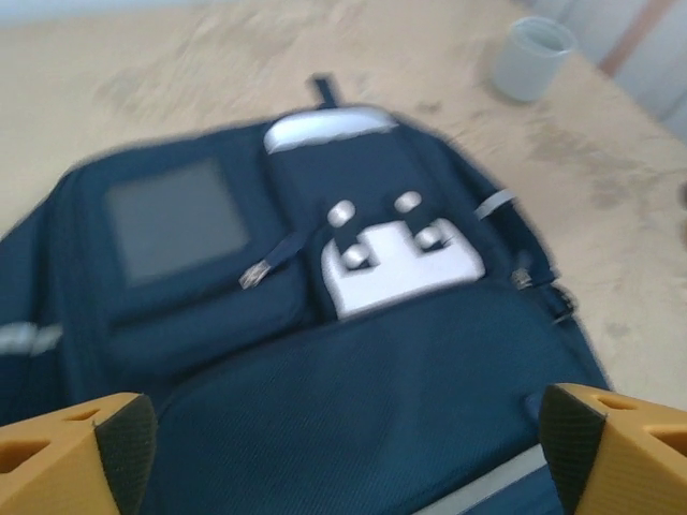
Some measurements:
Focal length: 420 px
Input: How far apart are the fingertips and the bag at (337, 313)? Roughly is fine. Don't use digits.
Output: sixteen centimetres
